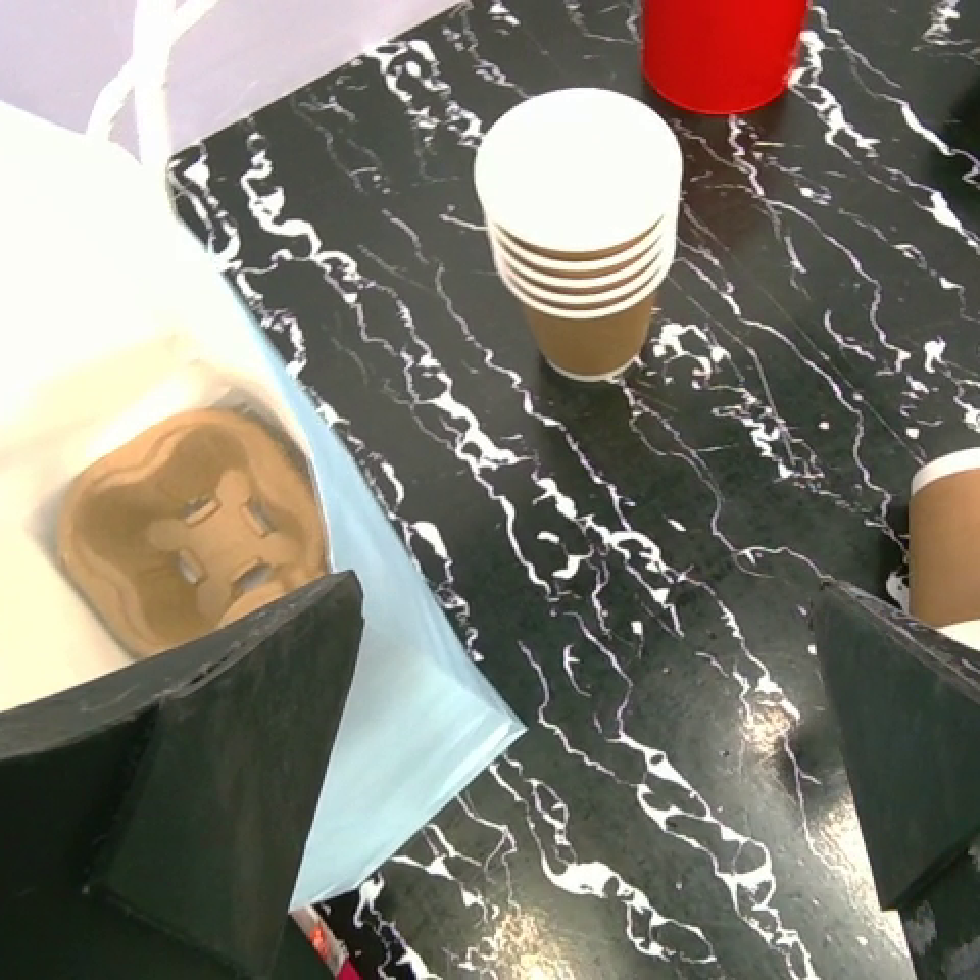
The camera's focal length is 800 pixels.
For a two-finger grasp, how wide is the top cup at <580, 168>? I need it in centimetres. 9 cm.
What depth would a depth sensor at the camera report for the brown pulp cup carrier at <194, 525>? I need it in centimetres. 40 cm.
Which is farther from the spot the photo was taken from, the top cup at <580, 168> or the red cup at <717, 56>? The red cup.
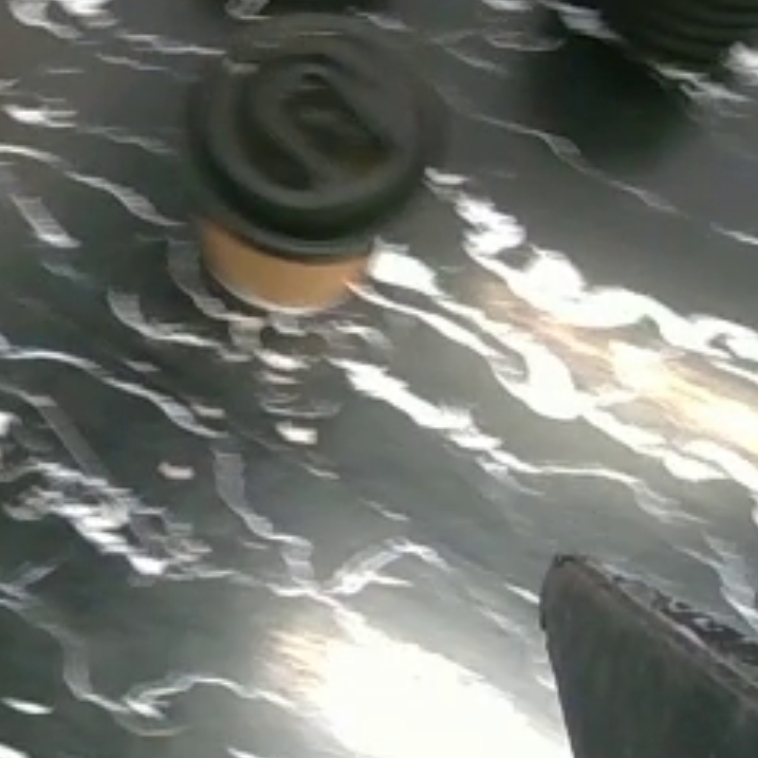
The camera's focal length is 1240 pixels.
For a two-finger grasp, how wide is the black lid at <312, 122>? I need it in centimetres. 8 cm.
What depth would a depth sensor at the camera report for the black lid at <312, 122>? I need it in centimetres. 40 cm.
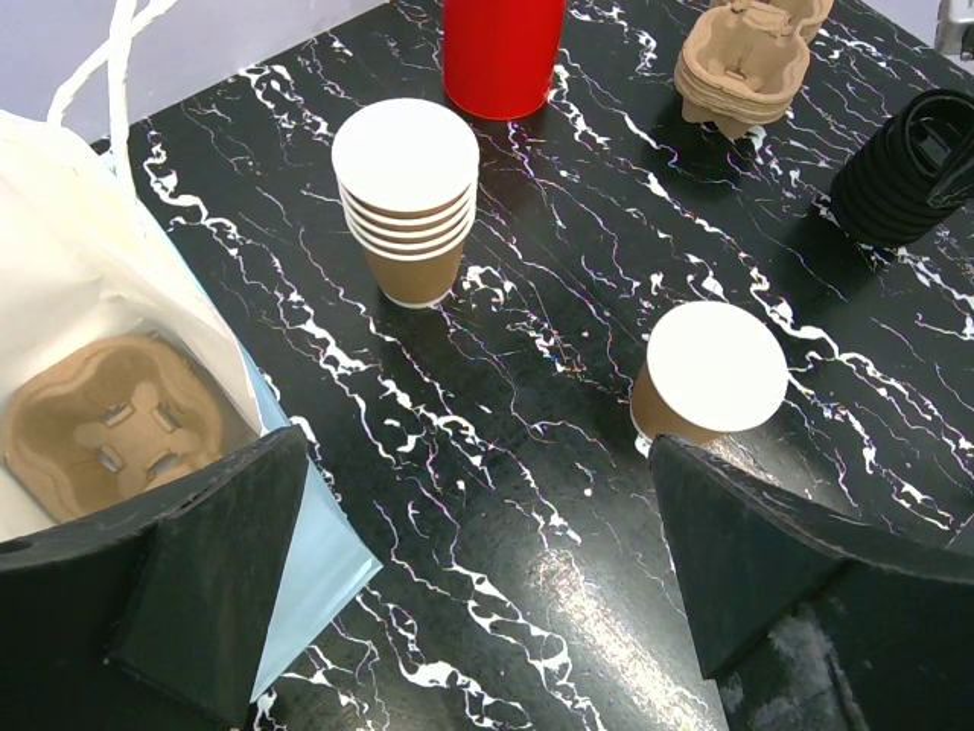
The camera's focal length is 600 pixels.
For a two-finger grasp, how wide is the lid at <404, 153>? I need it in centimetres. 9 cm.
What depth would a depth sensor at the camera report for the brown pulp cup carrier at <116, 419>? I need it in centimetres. 38 cm.
